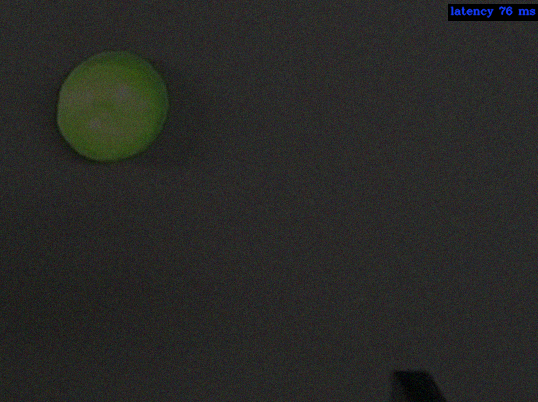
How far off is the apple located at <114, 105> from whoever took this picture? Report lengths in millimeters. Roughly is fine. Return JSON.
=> {"answer_mm": 532}
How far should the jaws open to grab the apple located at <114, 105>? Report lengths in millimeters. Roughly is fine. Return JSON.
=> {"answer_mm": 78}
